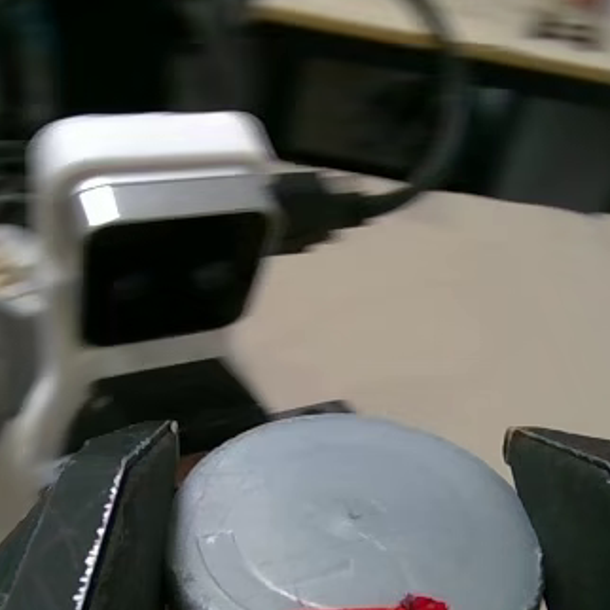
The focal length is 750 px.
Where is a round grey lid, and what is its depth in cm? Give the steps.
Pixel: (319, 510)
Endpoints: (173, 575), (540, 575)
Size in pixels = 540 - 173 = 367 px
True size ≈ 4.1 cm
Distance = focal length · true size / size in pixels = 750 · 4.1 / 367 = 8.4 cm
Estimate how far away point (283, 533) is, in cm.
8.7
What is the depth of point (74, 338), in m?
0.165
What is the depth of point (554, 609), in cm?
8.9
